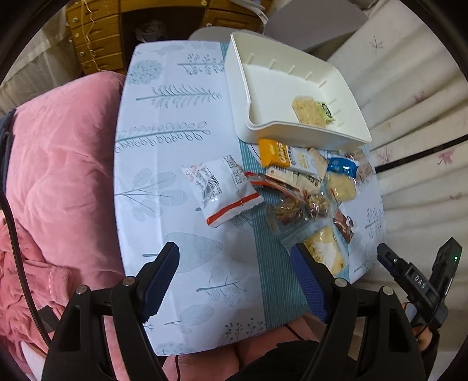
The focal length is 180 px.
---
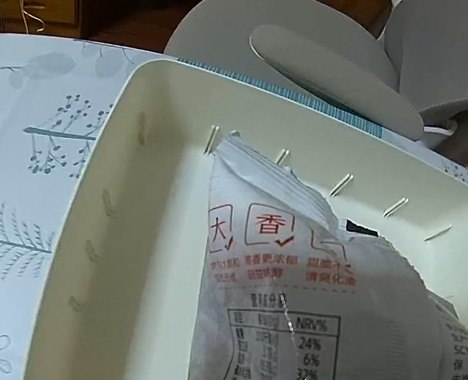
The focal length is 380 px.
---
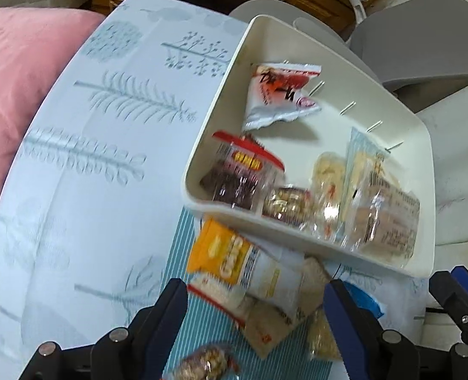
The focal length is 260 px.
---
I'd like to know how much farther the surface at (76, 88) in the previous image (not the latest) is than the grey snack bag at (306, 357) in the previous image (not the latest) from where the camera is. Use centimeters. 27.7 centimetres.
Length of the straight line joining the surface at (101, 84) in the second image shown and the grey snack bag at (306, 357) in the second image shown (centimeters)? 34.5 centimetres.
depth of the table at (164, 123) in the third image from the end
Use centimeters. 27.1 centimetres.
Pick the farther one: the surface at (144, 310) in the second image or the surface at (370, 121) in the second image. The surface at (370, 121) in the second image.
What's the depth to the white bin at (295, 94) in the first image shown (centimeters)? 37.9 centimetres.
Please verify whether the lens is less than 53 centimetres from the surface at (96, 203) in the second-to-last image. Yes.
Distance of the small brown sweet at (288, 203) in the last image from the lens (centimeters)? 27.8 centimetres.
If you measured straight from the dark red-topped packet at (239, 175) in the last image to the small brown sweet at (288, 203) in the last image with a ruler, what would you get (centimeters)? 6.1 centimetres.
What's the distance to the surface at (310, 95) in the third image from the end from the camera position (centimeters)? 39.9 centimetres.
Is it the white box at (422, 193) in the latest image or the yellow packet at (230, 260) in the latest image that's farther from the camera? The white box.
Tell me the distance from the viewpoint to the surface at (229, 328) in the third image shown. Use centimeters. 24.9 centimetres.
